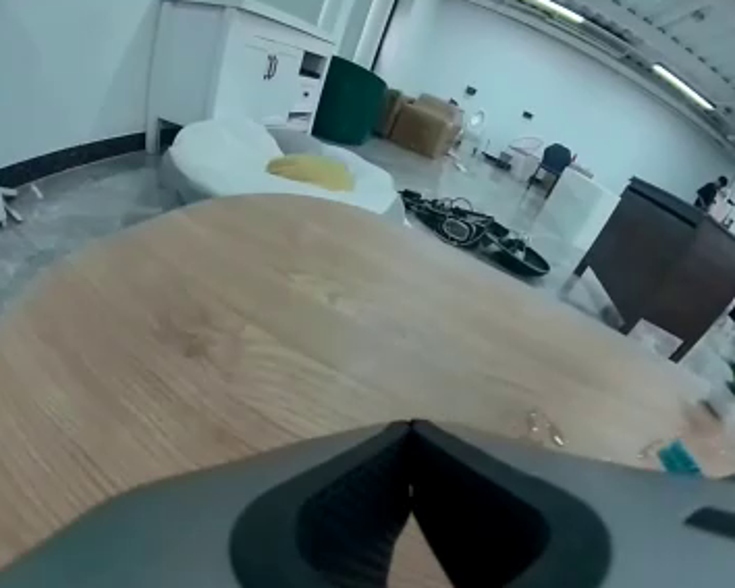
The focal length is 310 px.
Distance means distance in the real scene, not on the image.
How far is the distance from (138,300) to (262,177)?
80.7cm

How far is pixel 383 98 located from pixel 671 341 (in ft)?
9.15

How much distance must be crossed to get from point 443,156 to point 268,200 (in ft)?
12.83

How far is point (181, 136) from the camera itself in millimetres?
1027

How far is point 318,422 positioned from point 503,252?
154.8cm

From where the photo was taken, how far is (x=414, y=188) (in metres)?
2.26

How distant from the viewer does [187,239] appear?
26.9 centimetres

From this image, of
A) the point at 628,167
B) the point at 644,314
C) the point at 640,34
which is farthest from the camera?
the point at 628,167

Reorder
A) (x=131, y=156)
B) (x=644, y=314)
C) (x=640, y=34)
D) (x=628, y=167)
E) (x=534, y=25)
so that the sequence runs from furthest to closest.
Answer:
1. (x=628, y=167)
2. (x=534, y=25)
3. (x=640, y=34)
4. (x=131, y=156)
5. (x=644, y=314)

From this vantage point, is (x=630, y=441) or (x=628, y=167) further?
(x=628, y=167)

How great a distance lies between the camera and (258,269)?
0.883 feet

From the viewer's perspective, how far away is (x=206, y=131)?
108.8 centimetres

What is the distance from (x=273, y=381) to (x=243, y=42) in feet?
4.97

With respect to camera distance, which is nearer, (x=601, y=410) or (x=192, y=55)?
(x=601, y=410)

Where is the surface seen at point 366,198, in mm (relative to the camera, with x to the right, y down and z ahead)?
(-8, -346, 1104)

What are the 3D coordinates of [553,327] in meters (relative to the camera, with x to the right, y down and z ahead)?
(0.222, 0.042, 0.336)

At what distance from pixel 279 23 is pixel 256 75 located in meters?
0.28

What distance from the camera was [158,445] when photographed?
139 mm

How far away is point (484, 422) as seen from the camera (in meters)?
0.21

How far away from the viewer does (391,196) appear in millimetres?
1193

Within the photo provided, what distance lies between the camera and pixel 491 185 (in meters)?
3.40

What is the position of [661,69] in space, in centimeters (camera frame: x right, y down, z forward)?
(456.7, -357.6, 297.2)
